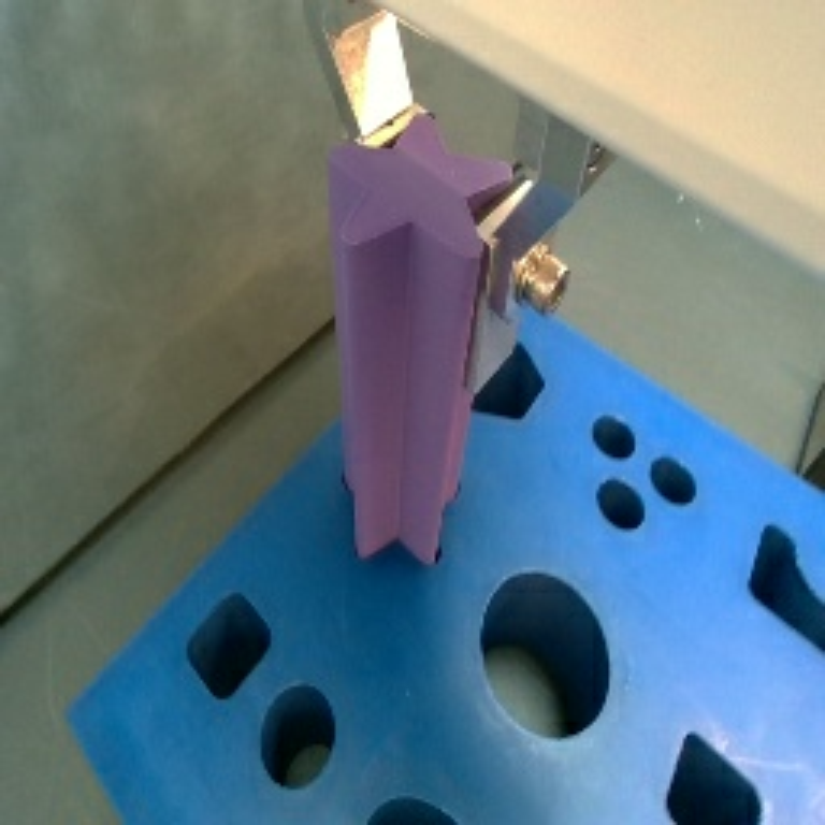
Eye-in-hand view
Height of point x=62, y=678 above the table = 0 millimeters
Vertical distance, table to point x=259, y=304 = 29 millimeters
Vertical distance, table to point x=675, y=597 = 50 millimeters
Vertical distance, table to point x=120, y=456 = 21 millimeters
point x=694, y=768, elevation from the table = 37 millimeters
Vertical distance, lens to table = 212 millimeters
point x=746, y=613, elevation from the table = 50 millimeters
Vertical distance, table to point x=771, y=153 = 185 millimeters
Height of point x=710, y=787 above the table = 36 millimeters
